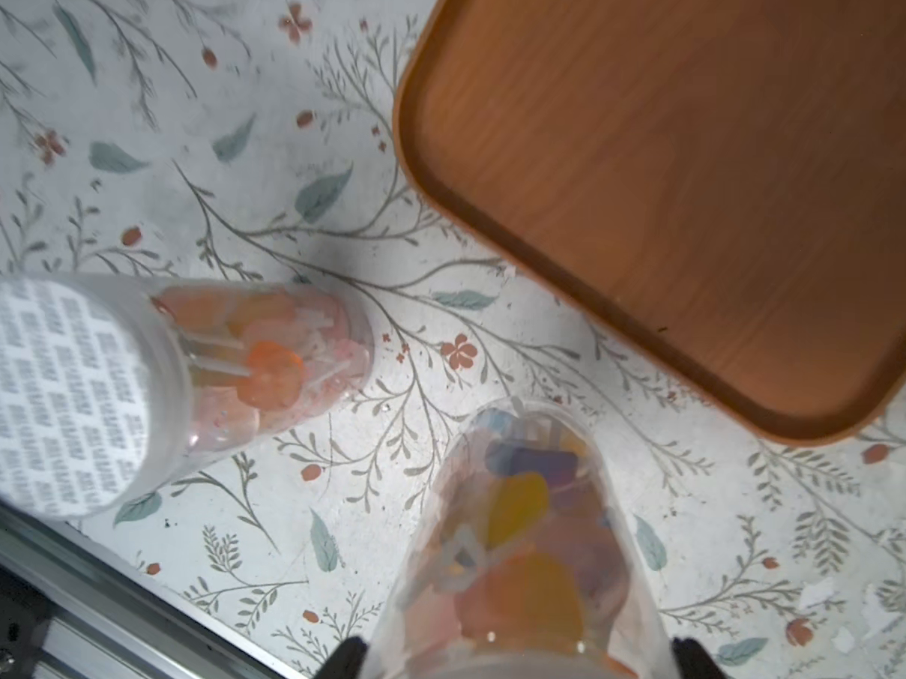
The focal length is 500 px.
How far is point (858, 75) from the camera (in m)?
0.18
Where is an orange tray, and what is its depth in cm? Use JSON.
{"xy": [755, 139], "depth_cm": 19.2}
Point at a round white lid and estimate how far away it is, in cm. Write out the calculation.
Location: (46, 374)
Endpoints: (44, 514), (51, 277)
Span in the image = sqrt((51 - 44)**2 + (514 - 277)**2) = 237 px
Actual span ~ 5.2 cm
Depth = focal length * actual span / span in the image = 500 * 5.2 / 237 = 11.0 cm
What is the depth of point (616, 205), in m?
0.20
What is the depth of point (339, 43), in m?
0.21
